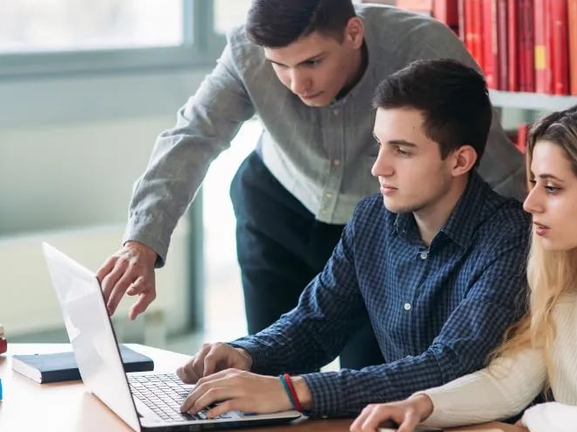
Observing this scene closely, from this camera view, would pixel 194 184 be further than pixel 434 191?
Yes

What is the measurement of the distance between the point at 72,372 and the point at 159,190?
1.68ft

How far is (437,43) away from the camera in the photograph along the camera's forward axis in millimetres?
2444

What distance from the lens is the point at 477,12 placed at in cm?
325

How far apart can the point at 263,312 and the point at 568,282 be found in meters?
1.01

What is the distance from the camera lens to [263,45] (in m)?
2.20

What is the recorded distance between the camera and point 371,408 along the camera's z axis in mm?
1665

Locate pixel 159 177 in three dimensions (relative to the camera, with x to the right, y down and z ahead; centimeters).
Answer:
(-25, -8, 243)

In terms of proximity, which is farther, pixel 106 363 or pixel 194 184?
pixel 194 184

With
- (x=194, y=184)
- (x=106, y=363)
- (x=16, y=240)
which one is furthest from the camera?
(x=16, y=240)

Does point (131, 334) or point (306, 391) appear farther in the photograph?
point (131, 334)

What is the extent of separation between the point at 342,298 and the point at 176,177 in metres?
0.47

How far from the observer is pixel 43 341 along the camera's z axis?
4.06m

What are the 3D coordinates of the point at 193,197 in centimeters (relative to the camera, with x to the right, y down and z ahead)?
(-19, -4, 247)

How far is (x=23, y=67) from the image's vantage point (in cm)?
395

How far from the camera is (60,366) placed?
201cm

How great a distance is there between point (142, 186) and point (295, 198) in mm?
406

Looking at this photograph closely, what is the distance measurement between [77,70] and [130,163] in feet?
1.30

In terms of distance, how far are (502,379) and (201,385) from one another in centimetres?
44

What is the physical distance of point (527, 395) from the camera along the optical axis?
1819 mm

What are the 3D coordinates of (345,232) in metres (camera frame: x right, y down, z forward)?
(0.10, 0.03, 2.21)

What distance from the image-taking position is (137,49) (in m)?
4.27

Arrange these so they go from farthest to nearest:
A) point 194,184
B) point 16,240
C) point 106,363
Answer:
point 16,240
point 194,184
point 106,363
